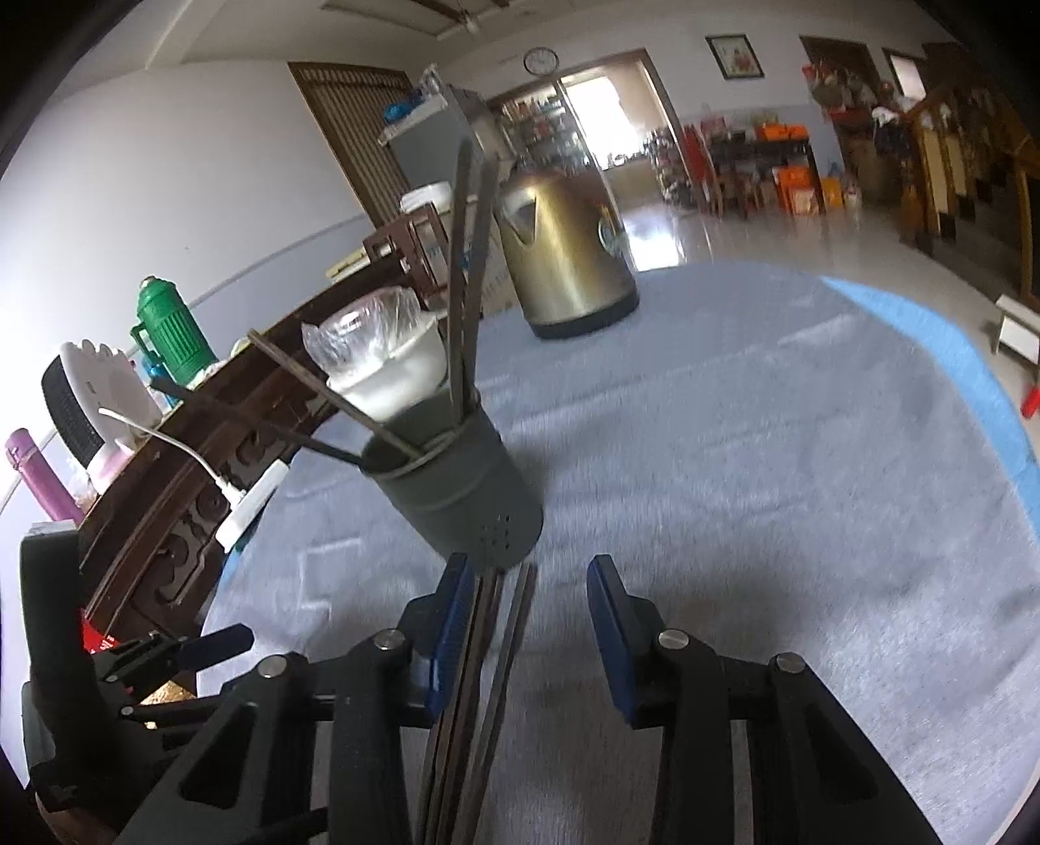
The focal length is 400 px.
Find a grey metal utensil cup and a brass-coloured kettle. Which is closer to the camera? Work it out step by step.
Grey metal utensil cup: at (463, 494), depth ≈ 21.2 cm
Brass-coloured kettle: at (572, 280), depth ≈ 43.5 cm
Compare the depths: 21.2 < 43.5
Closer: grey metal utensil cup
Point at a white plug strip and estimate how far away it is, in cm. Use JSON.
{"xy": [236, 523], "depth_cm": 42.4}
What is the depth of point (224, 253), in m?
1.346
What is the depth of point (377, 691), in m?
0.063
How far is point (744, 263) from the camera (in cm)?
46.0
